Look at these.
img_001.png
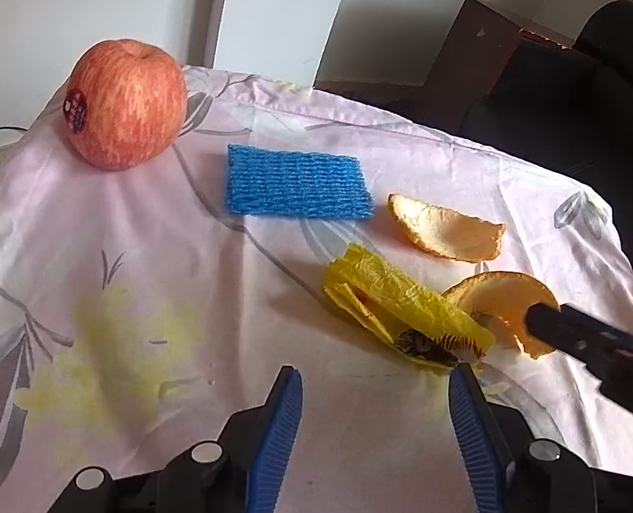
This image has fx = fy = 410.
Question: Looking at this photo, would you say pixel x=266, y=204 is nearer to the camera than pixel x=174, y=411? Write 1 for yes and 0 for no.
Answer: 0

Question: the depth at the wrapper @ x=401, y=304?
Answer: 7.7 in

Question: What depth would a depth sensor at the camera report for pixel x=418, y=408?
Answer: 7.2 in

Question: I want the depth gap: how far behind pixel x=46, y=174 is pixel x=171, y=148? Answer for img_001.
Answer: 1.9 in

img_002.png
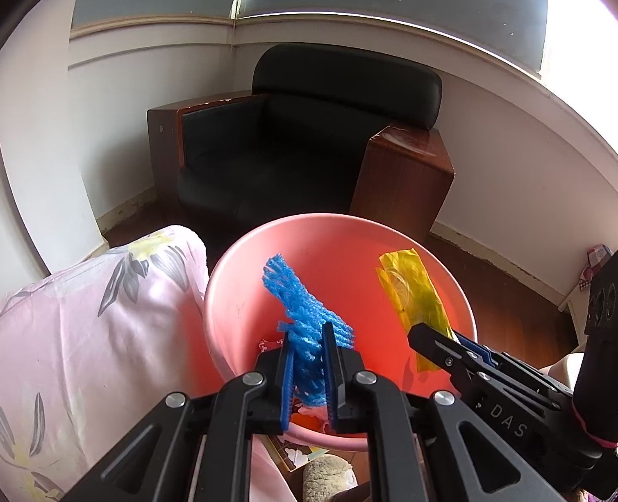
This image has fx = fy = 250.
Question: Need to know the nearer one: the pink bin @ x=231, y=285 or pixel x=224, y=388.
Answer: pixel x=224, y=388

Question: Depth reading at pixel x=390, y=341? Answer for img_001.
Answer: 7.7 in

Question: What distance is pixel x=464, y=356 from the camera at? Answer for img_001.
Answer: 7.4 in

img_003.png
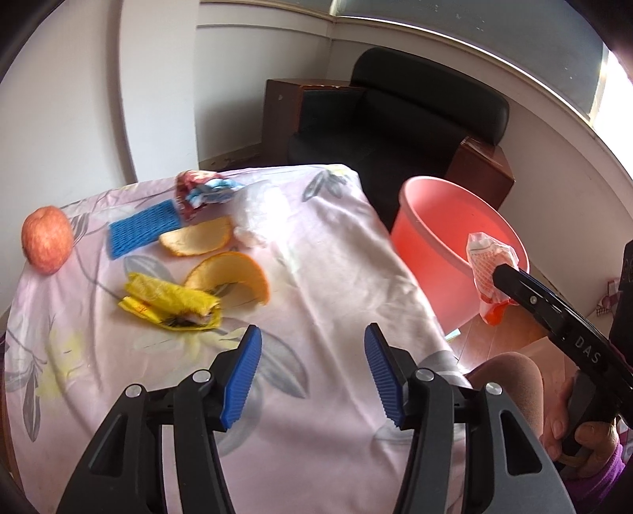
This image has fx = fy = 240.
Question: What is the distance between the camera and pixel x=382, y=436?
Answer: 5.5 in

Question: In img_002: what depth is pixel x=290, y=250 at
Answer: 10.3 in

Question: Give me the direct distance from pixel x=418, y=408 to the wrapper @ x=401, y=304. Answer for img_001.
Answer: 2.0 in

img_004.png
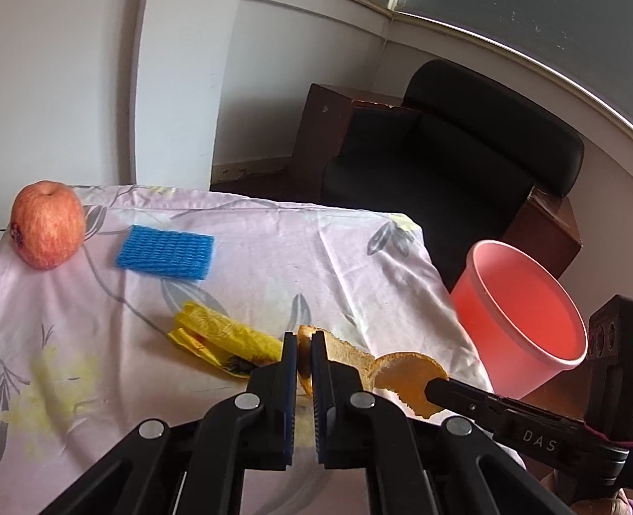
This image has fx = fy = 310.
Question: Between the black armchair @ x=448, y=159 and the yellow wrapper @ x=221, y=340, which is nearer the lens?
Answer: the yellow wrapper

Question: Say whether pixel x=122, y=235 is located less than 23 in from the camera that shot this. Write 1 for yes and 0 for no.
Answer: 1

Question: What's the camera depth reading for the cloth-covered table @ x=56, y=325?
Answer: 7.0 in

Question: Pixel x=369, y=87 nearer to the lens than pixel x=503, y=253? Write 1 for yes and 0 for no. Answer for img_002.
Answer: 1

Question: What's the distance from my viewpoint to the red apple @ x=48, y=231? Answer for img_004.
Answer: 7.4 in

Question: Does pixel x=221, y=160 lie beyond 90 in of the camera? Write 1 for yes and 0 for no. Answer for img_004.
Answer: 0

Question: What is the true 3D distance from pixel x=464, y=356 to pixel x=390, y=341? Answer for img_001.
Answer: 1.5 in

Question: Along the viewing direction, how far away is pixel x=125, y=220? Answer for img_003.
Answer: 8.8 in

